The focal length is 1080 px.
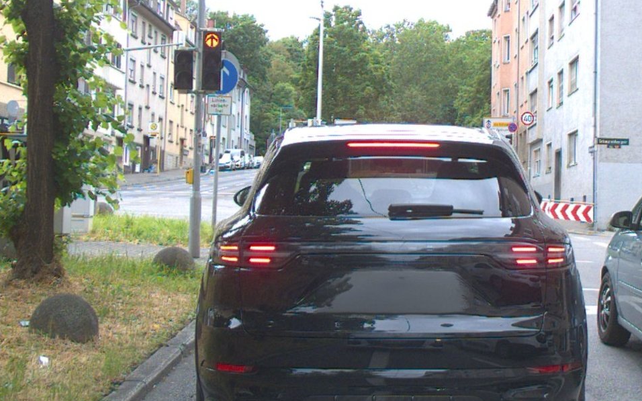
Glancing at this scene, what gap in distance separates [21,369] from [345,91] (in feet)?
180

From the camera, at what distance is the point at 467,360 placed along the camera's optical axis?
15.8ft

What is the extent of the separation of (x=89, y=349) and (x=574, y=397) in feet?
13.1

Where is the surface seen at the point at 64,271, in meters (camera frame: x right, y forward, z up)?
(-2.36, 10.25, -0.61)

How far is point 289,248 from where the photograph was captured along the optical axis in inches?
199

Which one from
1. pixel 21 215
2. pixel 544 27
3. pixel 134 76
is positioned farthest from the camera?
pixel 134 76

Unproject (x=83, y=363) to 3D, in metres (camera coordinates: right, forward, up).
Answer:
(-1.56, 7.38, -1.02)

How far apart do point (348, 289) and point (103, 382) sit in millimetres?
2826

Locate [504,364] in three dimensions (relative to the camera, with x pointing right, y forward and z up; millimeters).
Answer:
(836, 4913, -710)

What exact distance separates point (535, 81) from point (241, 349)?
4776cm

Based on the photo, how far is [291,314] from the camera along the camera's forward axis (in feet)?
16.5

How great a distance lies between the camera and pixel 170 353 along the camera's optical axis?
7.99 metres

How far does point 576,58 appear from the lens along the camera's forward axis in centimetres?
4083

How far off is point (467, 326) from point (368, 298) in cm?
47

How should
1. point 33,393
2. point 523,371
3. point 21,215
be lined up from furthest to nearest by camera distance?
1. point 21,215
2. point 33,393
3. point 523,371

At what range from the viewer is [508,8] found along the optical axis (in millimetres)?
64302

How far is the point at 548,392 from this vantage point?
194 inches

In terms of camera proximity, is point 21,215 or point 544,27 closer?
point 21,215

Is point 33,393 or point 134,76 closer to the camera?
point 33,393

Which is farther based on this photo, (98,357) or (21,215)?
(21,215)

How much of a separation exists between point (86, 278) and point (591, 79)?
29.4m

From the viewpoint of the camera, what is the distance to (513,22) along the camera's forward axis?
63.5m

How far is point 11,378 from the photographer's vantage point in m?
6.66
